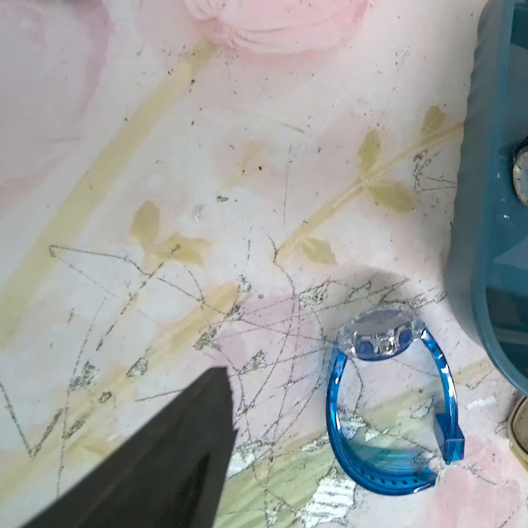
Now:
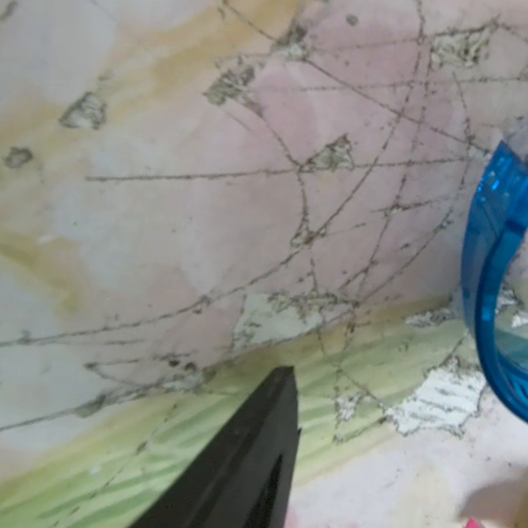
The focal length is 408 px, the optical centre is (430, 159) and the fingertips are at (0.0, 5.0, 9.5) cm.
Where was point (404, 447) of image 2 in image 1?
out of view
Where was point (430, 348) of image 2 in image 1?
[318, 464]
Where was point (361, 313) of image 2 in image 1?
[276, 449]
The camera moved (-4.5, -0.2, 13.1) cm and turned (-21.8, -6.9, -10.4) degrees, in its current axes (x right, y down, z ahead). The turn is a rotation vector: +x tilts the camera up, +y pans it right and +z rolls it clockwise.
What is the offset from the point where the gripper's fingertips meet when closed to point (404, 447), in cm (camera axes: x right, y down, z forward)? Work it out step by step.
Same point in image 1: out of view, so can't triangulate
Estimated depth ≈ 11.6 cm
Right of the camera ≈ -0.7 cm
Down from the camera ≈ 7.7 cm
Offset = (right, down, depth) − fingertips = (-0.7, 7.7, 11.6) − (0.0, 5.0, 9.5) = (-0.7, 2.7, 2.1) cm
Would the fingertips close on that exact spot? no
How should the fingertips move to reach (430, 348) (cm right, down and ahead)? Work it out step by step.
Same point in image 1: (318, 464)
Lens distortion: small, but non-square pixels can throw off triangulation
Estimated depth ≈ 11.1 cm
Right of the camera ≈ 0.0 cm
Down from the camera ≈ 4.8 cm
Offset = (right, down, depth) − fingertips = (0.0, 4.8, 11.1) − (0.0, 5.0, 9.5) = (0.0, -0.2, 1.6) cm
Would the fingertips close on that exact spot? no
